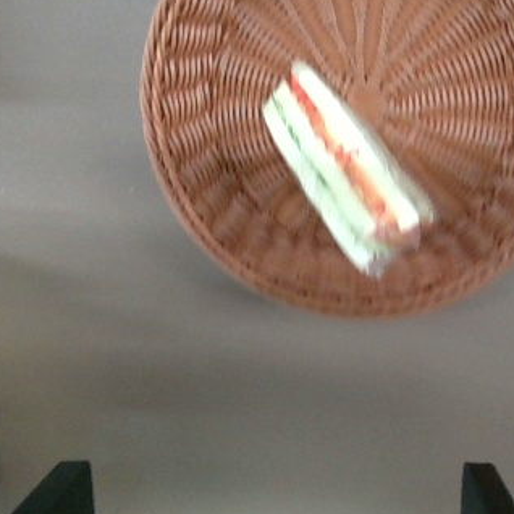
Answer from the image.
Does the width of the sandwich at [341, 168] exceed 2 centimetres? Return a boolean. True
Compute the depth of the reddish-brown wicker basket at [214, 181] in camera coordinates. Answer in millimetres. 460
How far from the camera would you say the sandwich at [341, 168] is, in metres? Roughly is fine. 0.39
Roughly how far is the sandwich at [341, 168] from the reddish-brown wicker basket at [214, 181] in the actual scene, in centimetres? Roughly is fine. 12
